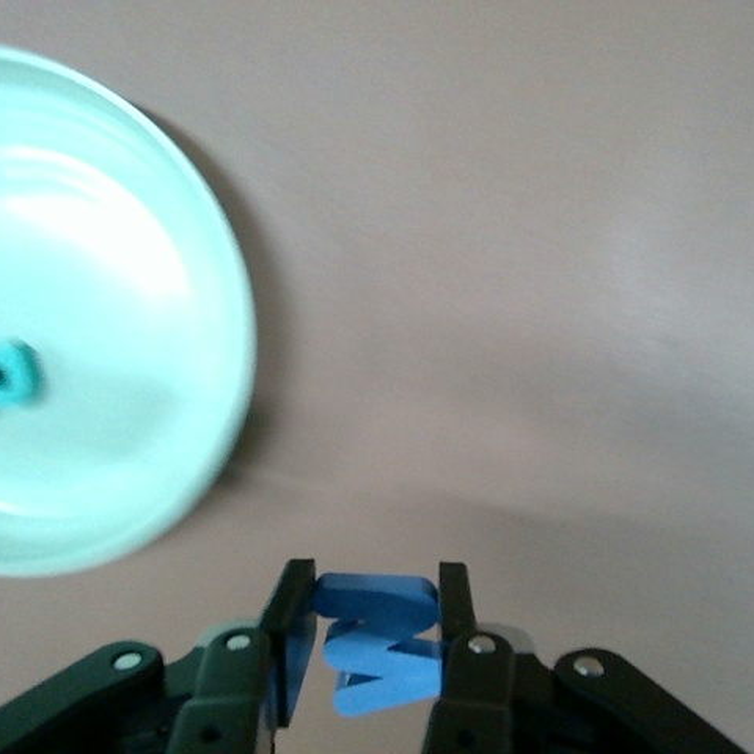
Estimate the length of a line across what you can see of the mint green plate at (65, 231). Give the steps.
Physical size: about 18.7 cm
Edge pixels: (80, 74), (80, 569)
Apparent size = 569 - 74 = 495 px
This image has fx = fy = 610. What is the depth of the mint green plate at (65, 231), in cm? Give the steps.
Distance = focal length * physical size / apparent size = 610 * 18.7 / 495 = 23.0 cm
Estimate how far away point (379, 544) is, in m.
0.272
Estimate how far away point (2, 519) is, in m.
0.257
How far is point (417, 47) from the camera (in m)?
0.239
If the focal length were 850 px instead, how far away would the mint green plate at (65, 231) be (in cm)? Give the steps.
Distance = focal length * physical size / apparent size = 850 * 18.7 / 495 = 32.1 cm
